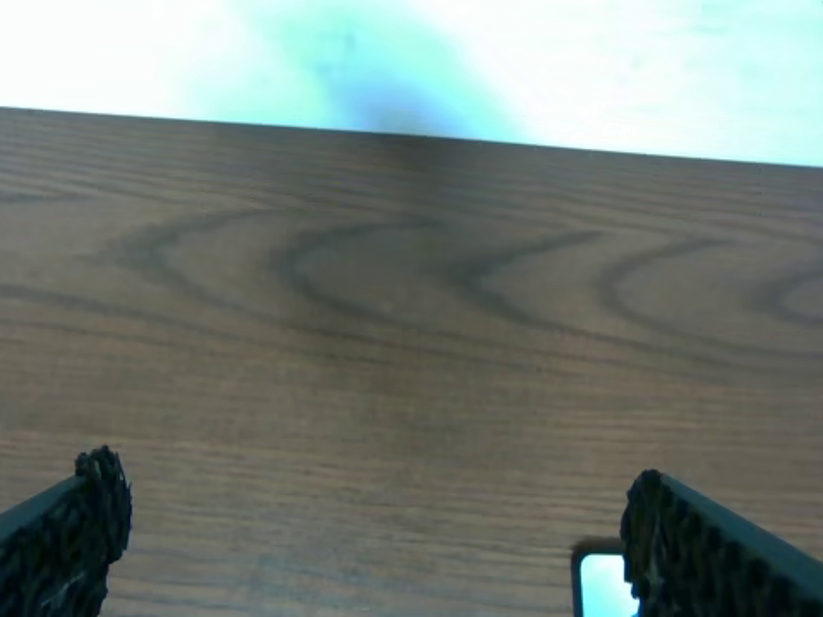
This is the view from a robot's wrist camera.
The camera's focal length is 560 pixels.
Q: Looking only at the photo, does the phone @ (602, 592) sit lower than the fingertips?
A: yes
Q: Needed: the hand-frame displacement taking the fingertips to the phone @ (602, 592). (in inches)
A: 4.6 in right; 7.1 in down; 4.7 in forward
